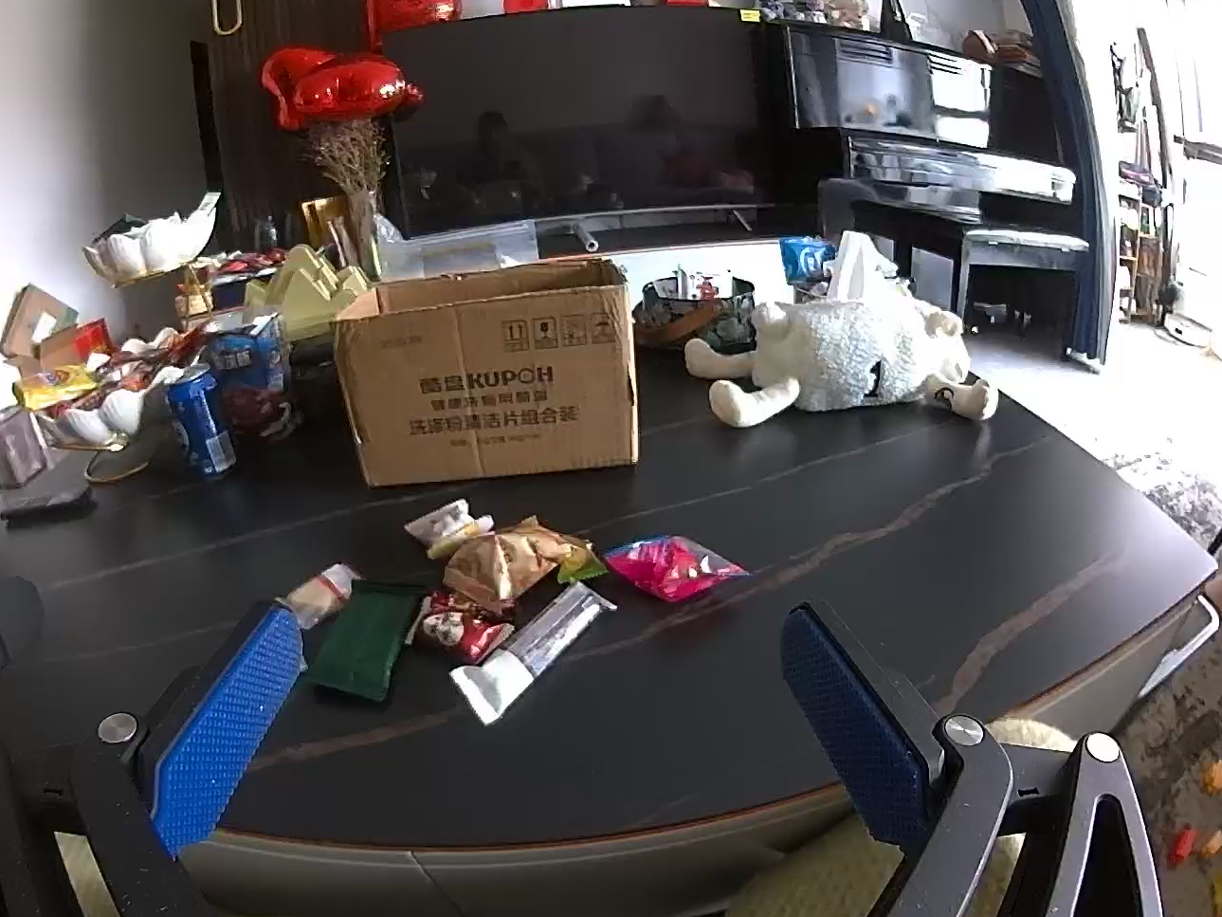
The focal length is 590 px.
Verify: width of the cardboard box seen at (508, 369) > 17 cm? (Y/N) Y.
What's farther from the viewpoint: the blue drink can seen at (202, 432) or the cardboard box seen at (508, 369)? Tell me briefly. The blue drink can, by depth.
